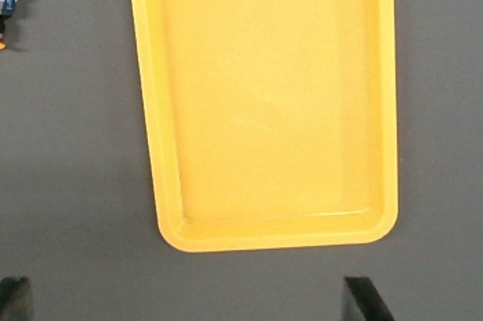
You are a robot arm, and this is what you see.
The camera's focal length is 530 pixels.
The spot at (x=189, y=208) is 0 millimetres above the work surface.
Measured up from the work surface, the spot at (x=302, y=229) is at 16 millimetres.
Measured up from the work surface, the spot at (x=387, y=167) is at 22 millimetres.
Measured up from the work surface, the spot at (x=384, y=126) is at 21 millimetres.
